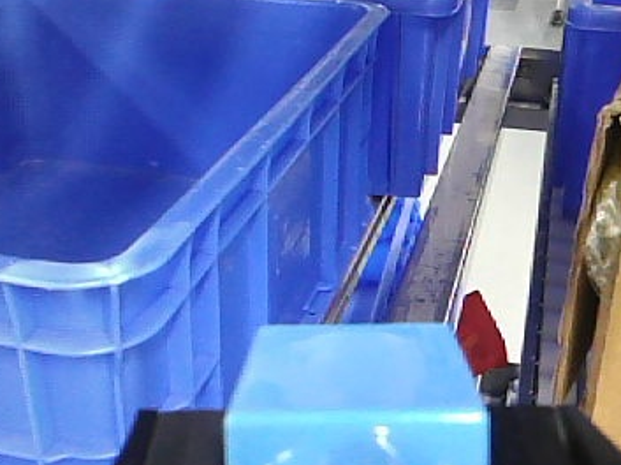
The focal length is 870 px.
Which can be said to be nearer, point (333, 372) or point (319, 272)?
point (333, 372)

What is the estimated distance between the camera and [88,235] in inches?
25.21

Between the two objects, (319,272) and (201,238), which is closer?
(201,238)

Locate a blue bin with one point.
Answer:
(92,258)

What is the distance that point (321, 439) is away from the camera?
0.089 meters

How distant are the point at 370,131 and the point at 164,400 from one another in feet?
1.283

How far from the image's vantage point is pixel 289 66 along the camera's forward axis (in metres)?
0.661

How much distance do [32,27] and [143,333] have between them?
18.58 inches

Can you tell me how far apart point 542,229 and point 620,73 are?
12.6 cm

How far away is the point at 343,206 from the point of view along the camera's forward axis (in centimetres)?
60.2

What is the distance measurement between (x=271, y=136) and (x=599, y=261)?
5.87 inches

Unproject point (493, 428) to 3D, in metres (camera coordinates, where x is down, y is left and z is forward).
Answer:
(0.023, -0.022, 0.103)

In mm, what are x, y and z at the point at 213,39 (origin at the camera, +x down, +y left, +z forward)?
(-146, 73, 675)

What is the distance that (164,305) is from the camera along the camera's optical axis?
0.312 m

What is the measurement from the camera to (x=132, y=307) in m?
0.296

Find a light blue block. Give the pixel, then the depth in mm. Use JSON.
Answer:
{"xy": [357, 444], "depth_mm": 88}

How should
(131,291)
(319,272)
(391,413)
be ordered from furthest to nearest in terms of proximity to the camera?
1. (319,272)
2. (131,291)
3. (391,413)

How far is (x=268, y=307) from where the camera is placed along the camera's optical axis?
1.441ft

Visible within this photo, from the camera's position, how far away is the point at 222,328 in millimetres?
377
